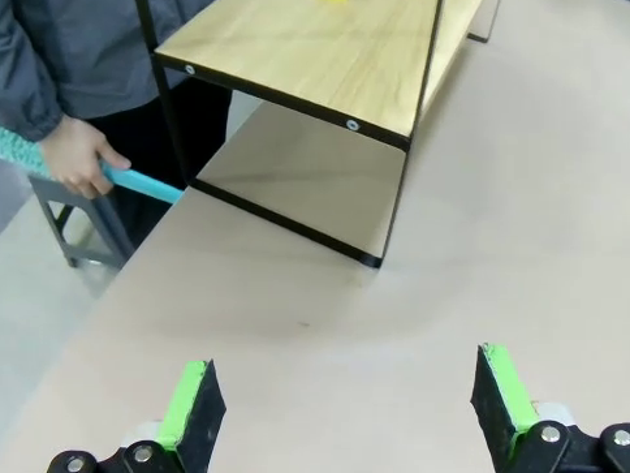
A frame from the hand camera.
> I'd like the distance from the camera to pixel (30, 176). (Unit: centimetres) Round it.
About 103 centimetres.
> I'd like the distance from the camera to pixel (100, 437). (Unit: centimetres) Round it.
About 32 centimetres.
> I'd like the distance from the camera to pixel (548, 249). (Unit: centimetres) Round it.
About 42 centimetres.
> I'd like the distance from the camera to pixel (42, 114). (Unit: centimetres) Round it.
About 49 centimetres.
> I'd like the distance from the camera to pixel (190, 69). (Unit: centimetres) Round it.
About 32 centimetres.
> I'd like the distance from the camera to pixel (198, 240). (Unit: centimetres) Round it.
About 42 centimetres.
